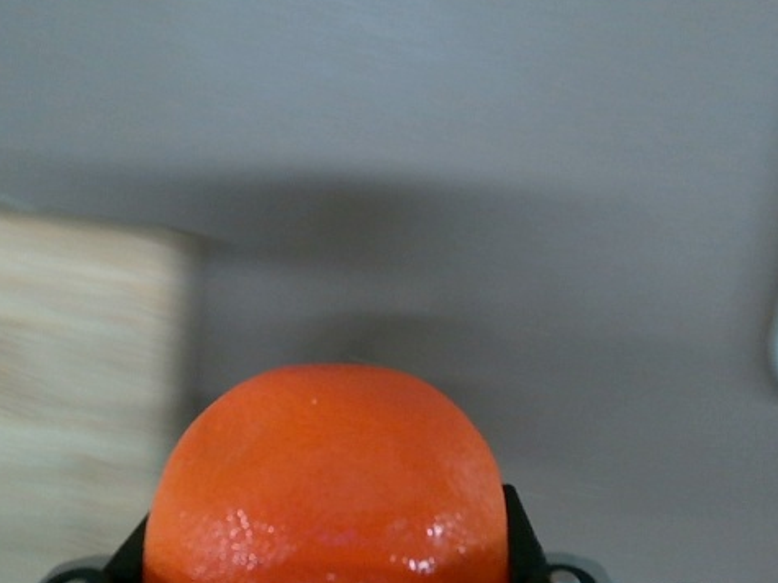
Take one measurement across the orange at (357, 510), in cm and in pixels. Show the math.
Real size ≈ 6.7 cm
Edge pixels: (151, 510), (503, 510)
Size in pixels = 503 − 151 = 352 px
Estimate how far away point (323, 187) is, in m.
0.227
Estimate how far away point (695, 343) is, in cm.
25.1
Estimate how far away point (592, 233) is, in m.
0.237
